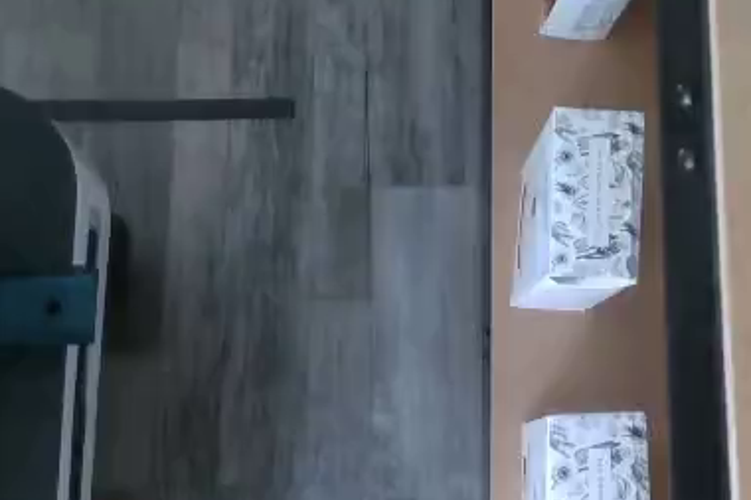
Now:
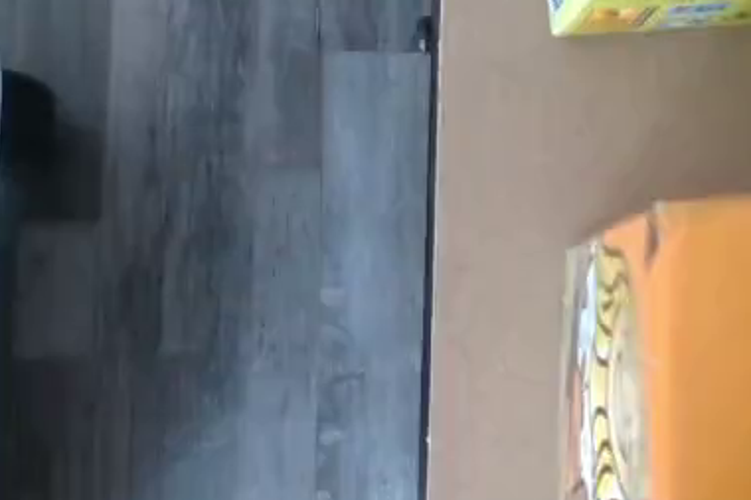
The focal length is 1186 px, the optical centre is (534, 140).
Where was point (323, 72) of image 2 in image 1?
[372, 206]
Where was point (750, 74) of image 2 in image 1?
out of view
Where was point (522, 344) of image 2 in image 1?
out of view
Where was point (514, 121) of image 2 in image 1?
out of view
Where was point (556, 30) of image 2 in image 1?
out of view
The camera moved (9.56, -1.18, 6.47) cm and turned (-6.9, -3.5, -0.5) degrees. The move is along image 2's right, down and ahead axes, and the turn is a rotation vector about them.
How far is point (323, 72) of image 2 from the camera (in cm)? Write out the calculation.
In image 1: (372, 206)
Lens distortion: small
Corrected for the turn = (372, 206) rotated by (6.9, 3.5, 0.5) degrees = (445, 62)
Parallax in x = 445 − 323 = 122 px
Pixels from centre = 445 − 534 = -89 px
Depth = (focal length × move right − pixels from centre × move ahead) ÷ parallax = (1186 × 9.56 − (-89) × 6.47) ÷ 122 = (11338.16 − (-575.83)) ÷ 122 = 11913.99 ÷ 122 = 97.7 cm
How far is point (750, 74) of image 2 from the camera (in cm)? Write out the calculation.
In image 1: out of view, so can't triangulate
Depth by eye ≈ 27.3 cm
